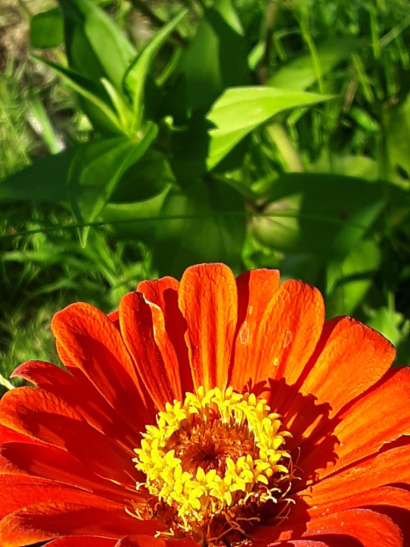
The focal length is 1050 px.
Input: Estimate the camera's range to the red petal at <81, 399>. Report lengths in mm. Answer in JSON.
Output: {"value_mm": 170}
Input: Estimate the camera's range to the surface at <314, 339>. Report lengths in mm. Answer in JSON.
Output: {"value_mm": 167}
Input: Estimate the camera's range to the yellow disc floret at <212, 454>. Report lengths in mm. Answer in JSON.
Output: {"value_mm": 170}
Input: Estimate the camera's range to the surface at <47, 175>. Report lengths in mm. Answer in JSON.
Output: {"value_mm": 212}
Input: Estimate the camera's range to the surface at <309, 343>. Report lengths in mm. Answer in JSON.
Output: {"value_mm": 168}
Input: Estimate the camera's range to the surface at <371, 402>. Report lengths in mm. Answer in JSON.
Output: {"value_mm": 164}
